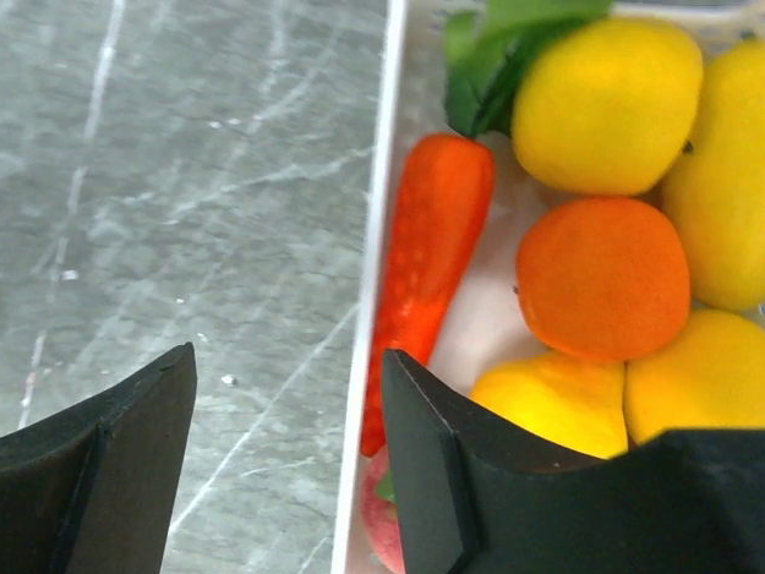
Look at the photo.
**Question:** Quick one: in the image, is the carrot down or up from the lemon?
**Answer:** Down

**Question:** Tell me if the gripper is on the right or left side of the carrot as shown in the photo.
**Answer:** Left

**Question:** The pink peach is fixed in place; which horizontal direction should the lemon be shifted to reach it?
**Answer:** Left

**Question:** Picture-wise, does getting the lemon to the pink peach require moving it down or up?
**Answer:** Down

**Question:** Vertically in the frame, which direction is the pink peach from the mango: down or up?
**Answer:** Down

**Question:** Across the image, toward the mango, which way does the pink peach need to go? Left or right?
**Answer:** Right

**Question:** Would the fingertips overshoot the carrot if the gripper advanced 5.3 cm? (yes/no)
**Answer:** No

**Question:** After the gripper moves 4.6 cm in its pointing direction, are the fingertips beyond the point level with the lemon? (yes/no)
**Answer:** No

